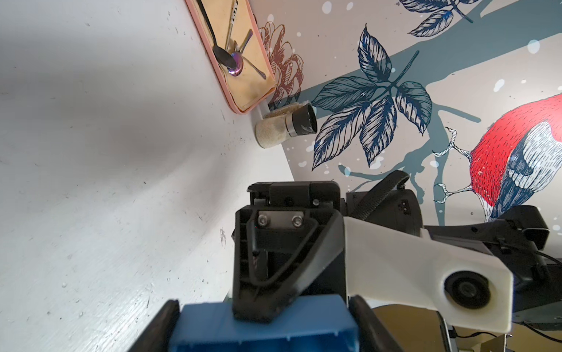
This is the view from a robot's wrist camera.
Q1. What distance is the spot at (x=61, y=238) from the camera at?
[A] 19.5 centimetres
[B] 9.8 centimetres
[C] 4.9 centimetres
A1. A

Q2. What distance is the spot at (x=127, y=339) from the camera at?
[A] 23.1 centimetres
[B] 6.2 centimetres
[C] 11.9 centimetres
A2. A

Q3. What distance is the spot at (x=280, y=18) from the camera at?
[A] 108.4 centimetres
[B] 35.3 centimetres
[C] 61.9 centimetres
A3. C

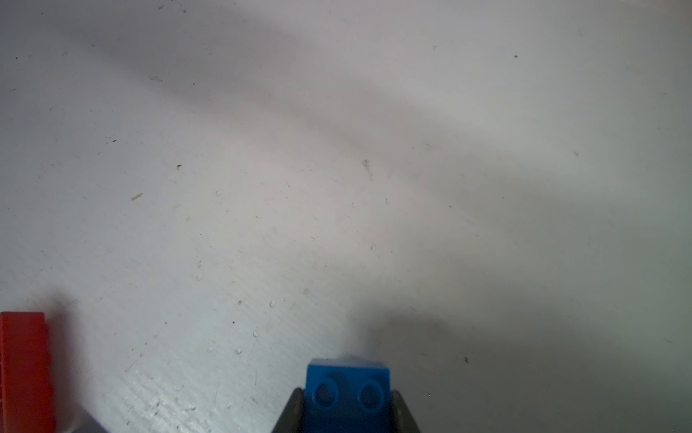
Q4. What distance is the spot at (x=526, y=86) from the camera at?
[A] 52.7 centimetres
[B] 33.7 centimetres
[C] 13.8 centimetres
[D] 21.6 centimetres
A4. D

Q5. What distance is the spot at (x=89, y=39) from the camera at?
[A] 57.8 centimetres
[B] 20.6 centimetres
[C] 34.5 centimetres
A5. B

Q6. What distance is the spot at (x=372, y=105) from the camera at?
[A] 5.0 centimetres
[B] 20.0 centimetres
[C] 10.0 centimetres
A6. B

